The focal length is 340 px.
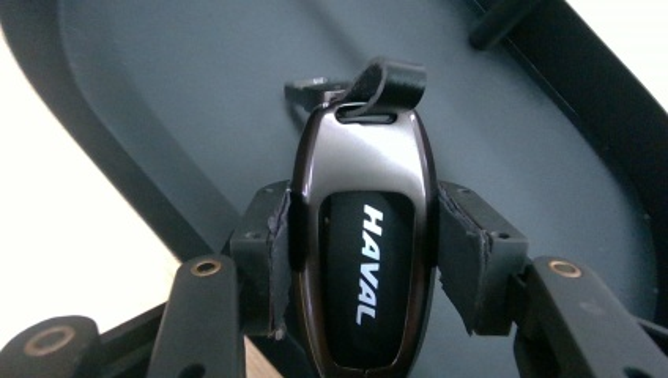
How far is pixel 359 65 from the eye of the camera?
14.2cm

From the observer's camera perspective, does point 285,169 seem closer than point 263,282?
No

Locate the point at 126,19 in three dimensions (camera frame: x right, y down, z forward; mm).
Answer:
(-84, -68, 137)

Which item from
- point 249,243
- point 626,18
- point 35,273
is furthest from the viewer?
point 626,18

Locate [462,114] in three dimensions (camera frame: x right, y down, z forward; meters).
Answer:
(0.054, -0.031, 0.143)

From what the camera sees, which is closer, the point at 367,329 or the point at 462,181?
the point at 367,329

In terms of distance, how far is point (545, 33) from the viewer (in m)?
0.129

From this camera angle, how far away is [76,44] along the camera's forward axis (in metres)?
0.136

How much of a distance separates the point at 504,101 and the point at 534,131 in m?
0.018

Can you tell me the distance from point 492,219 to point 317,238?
40 mm

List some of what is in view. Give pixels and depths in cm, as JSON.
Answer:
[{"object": "glossy car key fob", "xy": [363, 252], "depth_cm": 8.4}]

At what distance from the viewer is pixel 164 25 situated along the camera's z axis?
0.138m

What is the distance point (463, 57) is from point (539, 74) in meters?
0.033

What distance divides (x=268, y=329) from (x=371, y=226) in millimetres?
33

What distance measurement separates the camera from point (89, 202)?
0.434ft

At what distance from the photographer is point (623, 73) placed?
117mm

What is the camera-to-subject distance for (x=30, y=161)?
13.2 centimetres

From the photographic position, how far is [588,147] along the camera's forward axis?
14.4 centimetres
